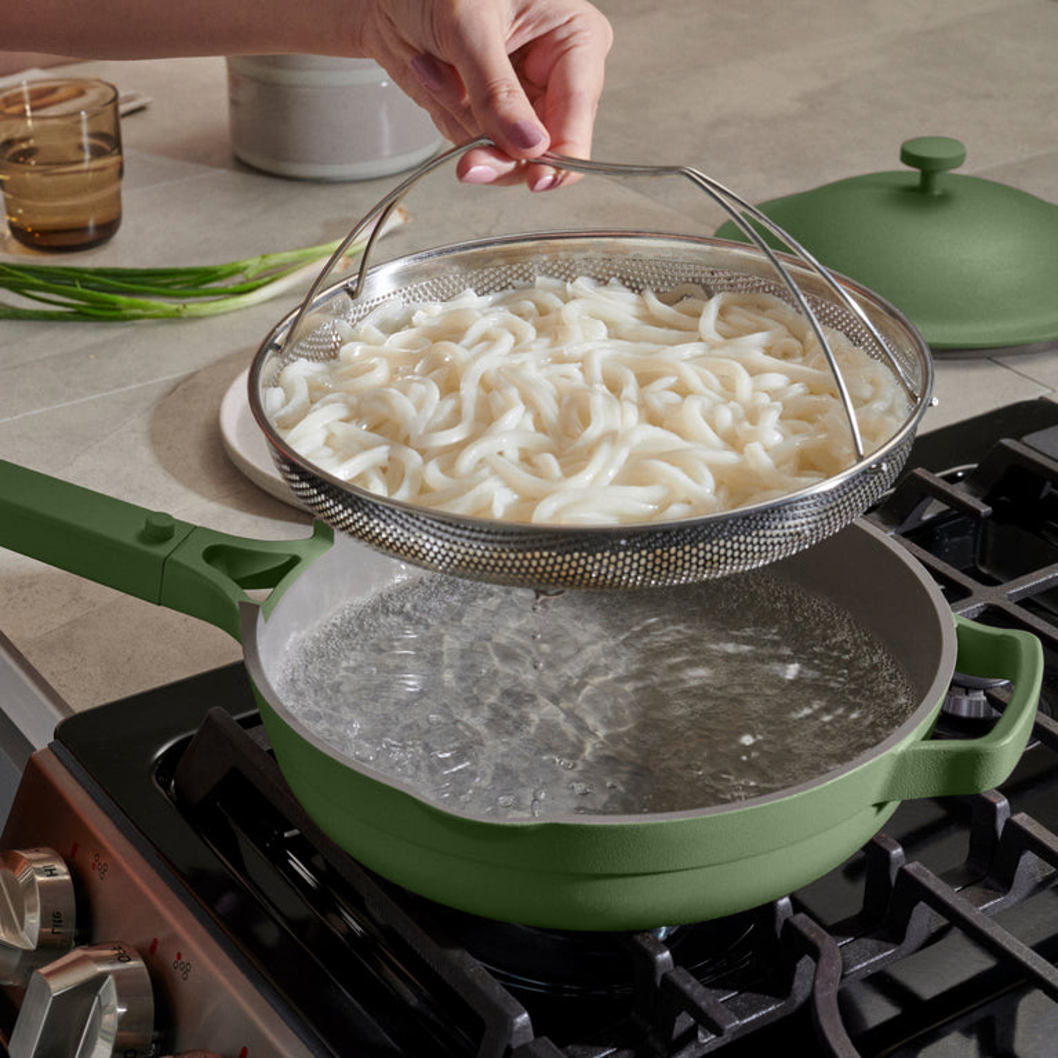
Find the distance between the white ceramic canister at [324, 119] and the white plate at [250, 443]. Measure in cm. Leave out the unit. 37.7
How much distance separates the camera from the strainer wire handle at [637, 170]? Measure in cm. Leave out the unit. 72.7
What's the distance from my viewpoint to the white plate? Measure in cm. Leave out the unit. 104.2
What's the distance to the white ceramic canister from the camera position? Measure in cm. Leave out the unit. 135.5
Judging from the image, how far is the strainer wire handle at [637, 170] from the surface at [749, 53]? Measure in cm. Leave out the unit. 95.5
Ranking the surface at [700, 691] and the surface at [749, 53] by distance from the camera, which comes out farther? surface at [749, 53]
